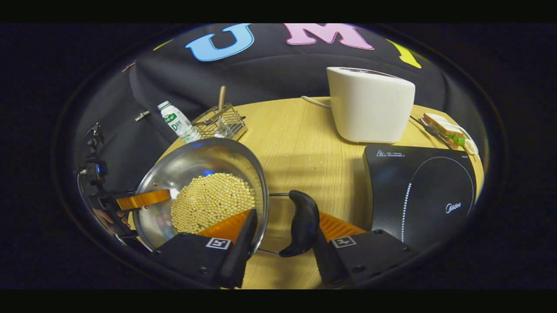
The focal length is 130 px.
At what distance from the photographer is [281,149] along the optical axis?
264mm

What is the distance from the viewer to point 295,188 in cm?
19.9

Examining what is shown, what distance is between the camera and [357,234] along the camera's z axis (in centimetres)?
6.8

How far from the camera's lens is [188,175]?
219mm

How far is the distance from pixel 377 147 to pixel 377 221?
12.3 cm

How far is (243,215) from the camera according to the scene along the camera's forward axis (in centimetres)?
12.4

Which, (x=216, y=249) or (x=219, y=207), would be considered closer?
(x=216, y=249)

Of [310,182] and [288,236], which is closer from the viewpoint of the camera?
[288,236]

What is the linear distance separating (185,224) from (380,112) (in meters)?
0.378

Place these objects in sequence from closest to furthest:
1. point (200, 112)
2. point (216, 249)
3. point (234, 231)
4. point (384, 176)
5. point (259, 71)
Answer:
point (216, 249)
point (234, 231)
point (384, 176)
point (259, 71)
point (200, 112)

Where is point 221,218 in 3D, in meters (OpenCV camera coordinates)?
(-0.085, 0.085, 0.166)

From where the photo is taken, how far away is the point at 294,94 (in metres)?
0.540

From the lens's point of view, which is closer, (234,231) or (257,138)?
(234,231)

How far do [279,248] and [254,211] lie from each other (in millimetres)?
72

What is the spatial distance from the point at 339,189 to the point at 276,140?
178 millimetres

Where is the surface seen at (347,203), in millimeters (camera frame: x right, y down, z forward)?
(95, 57, 157)

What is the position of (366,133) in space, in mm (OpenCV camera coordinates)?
(152, -67, 182)

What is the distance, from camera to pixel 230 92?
0.544 meters

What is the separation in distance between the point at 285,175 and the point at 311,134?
0.409 ft

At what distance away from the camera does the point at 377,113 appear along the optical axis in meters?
0.136

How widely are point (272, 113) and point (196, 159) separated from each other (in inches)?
10.97

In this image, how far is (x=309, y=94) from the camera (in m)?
0.530

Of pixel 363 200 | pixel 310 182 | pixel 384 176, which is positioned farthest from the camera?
pixel 310 182
